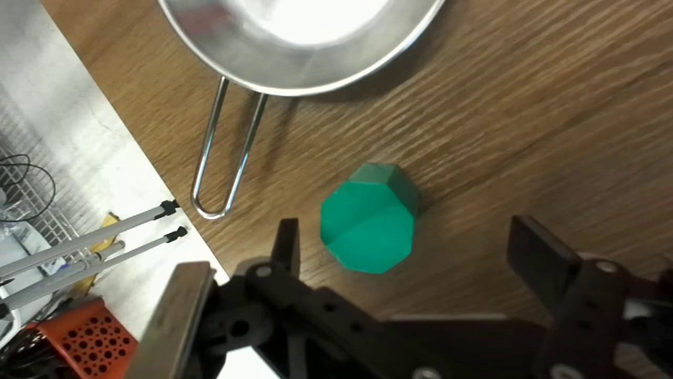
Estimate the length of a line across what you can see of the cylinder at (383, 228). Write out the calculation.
Actual size: about 4.0 cm
Edges: (341, 183), (408, 255)
Size in pixels = sqrt((408 - 341)^2 + (255 - 183)^2) = 98 px
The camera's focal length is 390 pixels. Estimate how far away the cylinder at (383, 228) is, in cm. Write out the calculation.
Distance from the camera = focal length * actual size / size in pixels = 390 * 4.0 / 98 = 15.9 cm
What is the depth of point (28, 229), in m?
1.06
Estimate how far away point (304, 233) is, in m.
0.21
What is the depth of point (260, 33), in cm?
19.1
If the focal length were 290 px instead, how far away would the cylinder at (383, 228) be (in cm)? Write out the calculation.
Distance from the camera = focal length * actual size / size in pixels = 290 * 4.0 / 98 = 11.8 cm
